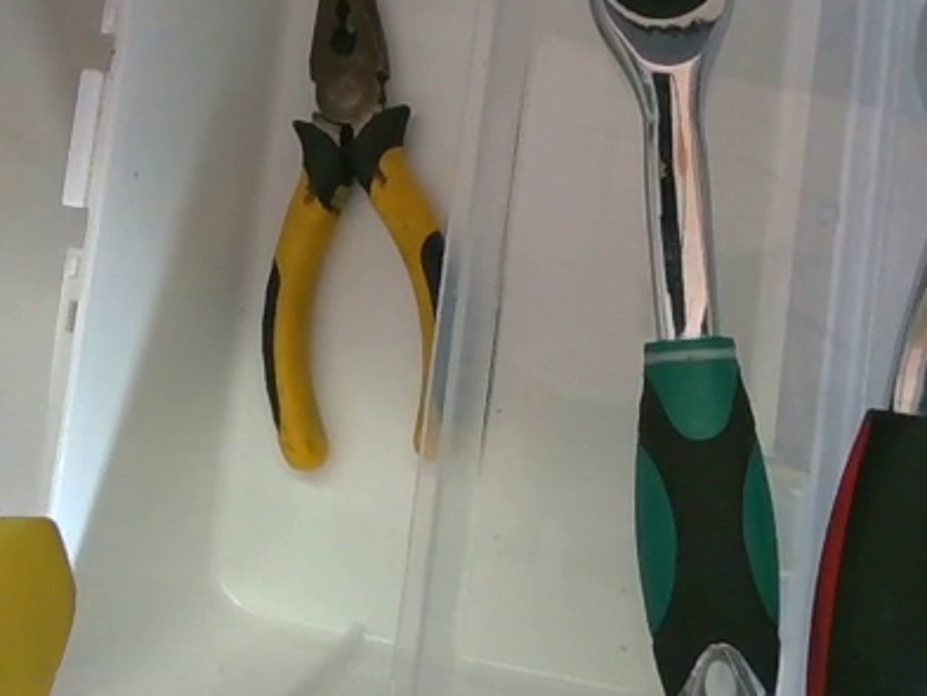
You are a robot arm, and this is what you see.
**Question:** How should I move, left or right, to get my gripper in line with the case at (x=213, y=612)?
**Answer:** Left

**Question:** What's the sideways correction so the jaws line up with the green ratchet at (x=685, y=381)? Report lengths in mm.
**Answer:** 27 millimeters right

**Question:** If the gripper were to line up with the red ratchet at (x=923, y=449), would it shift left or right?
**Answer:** Right

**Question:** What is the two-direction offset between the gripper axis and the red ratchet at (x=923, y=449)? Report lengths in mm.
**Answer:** 67 millimeters right and 30 millimeters down

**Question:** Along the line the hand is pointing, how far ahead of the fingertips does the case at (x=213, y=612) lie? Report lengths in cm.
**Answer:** 11.6 centimeters

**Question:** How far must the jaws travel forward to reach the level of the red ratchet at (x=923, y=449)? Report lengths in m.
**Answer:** 0.055 meters

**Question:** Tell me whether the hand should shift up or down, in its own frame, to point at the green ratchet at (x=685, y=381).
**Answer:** Down

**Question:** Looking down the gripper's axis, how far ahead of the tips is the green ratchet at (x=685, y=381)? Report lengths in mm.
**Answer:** 65 millimeters

